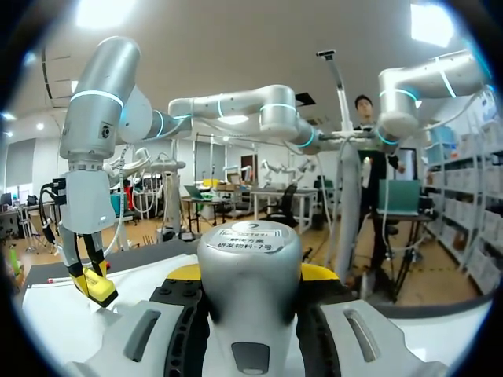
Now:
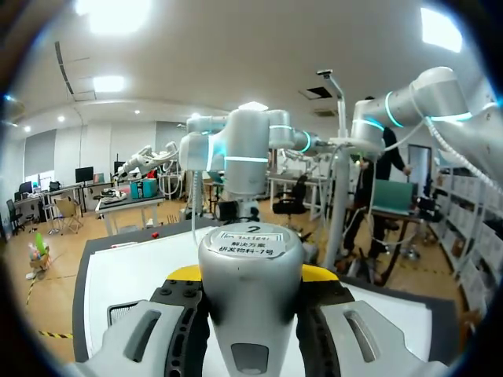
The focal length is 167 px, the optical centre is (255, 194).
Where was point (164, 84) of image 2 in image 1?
[141, 92]
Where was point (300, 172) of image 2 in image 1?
[283, 185]
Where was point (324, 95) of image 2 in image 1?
[307, 102]
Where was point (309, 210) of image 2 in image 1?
[298, 224]
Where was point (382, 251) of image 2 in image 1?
[383, 258]
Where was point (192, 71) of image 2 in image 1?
[170, 76]
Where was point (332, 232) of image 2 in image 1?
[342, 246]
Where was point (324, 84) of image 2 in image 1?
[308, 89]
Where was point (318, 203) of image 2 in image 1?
[307, 216]
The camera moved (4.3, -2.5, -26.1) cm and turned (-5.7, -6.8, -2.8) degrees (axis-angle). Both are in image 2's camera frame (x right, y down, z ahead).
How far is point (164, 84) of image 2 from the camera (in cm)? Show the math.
Match in image 1: (141, 92)
Lens distortion: too large to triangulate
Depth by eye ≈ 232.0 cm
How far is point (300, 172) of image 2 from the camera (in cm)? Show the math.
Match in image 1: (283, 185)
Lens distortion: small
With the camera's turn undone = (283, 185) rotated by (5.7, 6.8, 2.8) degrees = (305, 170)
Disparity in x = 305 − 300 = 5 px, too small to triangulate
Depth by eye ≈ 438.2 cm
